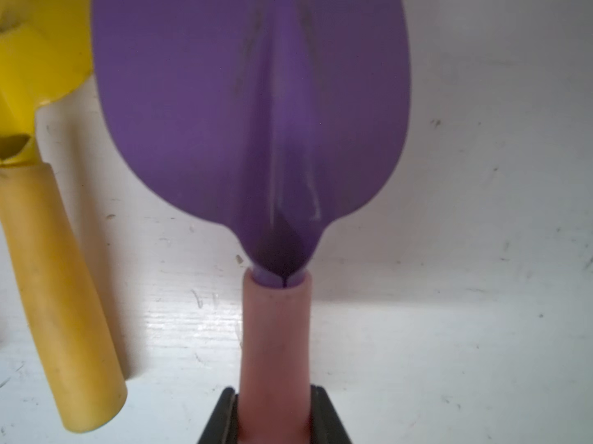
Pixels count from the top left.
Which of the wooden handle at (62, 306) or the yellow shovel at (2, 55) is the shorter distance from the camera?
yellow shovel

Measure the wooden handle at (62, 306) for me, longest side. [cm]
9.6

